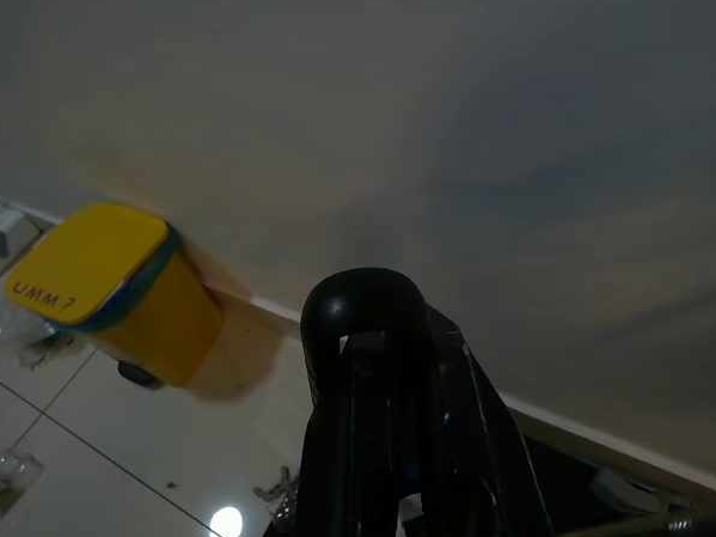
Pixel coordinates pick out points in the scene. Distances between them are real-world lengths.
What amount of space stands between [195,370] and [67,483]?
270 mm

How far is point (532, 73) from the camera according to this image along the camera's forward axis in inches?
11.06

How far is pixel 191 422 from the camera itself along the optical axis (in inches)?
33.61

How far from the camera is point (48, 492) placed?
0.825 m

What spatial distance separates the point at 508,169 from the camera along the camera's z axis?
0.348 m

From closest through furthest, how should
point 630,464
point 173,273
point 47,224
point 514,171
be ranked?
1. point 514,171
2. point 630,464
3. point 173,273
4. point 47,224

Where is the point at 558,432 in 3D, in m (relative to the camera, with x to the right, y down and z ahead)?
(0.275, 0.225, 0.659)

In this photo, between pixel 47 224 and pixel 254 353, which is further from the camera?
pixel 47 224

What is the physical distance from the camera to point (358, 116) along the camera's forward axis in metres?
0.380

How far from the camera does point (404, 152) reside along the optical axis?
0.387m

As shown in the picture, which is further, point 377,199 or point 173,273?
point 173,273

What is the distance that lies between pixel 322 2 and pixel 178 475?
0.769 metres

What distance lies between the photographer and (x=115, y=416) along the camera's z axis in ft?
2.885

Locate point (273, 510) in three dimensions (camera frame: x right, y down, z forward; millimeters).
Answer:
(-131, 373, 754)

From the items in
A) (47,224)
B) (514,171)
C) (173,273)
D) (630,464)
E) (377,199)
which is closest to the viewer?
(514,171)

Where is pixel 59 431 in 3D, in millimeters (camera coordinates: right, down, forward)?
(-536, 292, 878)

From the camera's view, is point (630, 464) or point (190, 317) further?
point (190, 317)

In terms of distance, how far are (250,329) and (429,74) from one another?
2.315 feet

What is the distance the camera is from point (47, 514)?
0.808 m

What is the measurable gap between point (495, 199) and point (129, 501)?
77.6 centimetres

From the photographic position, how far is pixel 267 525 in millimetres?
751

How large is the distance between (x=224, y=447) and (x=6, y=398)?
1.497 feet

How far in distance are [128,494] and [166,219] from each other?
1.506 ft
